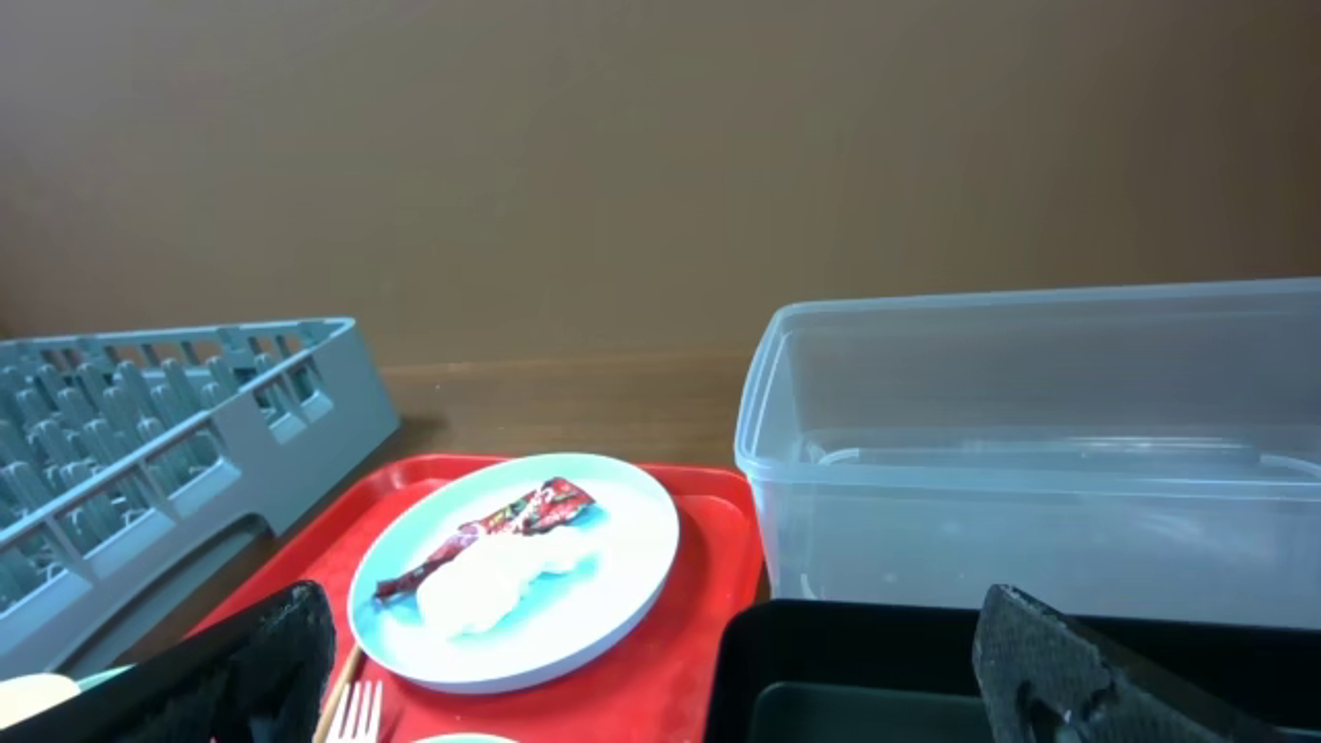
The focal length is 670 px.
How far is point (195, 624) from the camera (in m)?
0.39
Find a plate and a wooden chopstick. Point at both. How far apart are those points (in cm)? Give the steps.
Plate: at (581, 609), depth ≈ 34.5 cm
Wooden chopstick: at (356, 653), depth ≈ 34.6 cm
Offset in the image plane ≈ 12.0 cm
Depth offset = 34.6 - 34.5 = 0.1 cm
Distance = √(offset in the image plane² + depth offset²) = √(12.0² + 0.1²) = 12.0 cm
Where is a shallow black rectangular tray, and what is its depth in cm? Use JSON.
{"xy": [836, 671], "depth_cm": 28.9}
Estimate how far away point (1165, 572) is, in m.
0.24
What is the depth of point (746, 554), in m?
0.38
